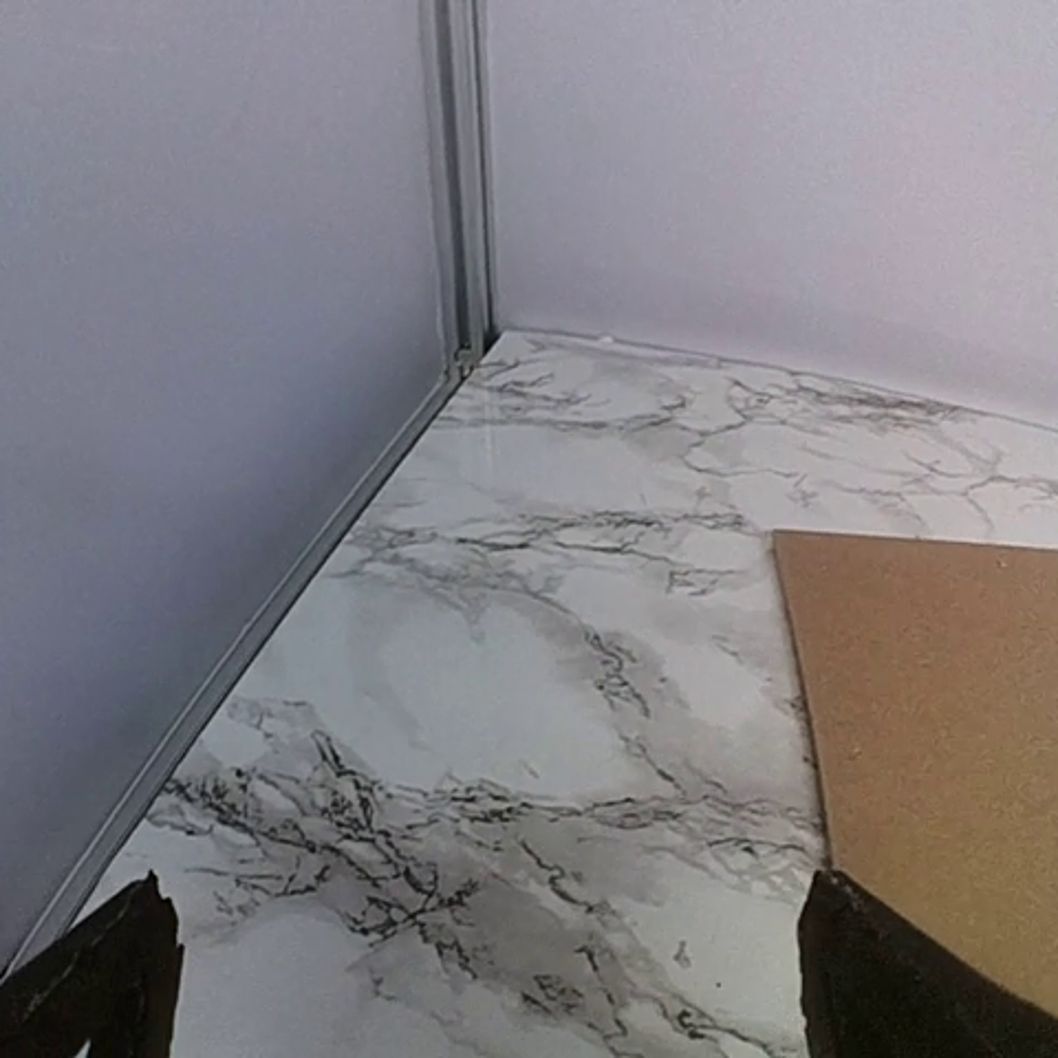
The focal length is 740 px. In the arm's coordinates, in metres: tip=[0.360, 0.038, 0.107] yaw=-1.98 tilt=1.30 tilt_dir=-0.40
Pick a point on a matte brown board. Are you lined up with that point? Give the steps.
Matte brown board: pixel (986, 684)
Where the gripper would land if lowered straight down: (499, 1056)
Gap right in the image ≈ 0.185 m
Gap up in the image ≈ 0.106 m
Image right, in the arm's axes = (cos(yaw), sin(yaw)) = (cos(-1.98), sin(-1.98)) = (-0.398, -0.917)
Image up, in the arm's axes = (-sin(yaw), cos(yaw)) = (0.917, -0.398)
Move = gap right × image right + gap up × image up = 0.185 × (-0.398, -0.917) + 0.106 × (0.917, -0.398) = (0.024, -0.212) m
New position = tip + move = (0.360, 0.038) + (0.024, -0.212) = (0.384, -0.174) m
Length of the move = √(0.024² + (-0.212)²) = 0.213 m
Lined up (within 0.02 m)? 0.213 ≥ 0.02, so no
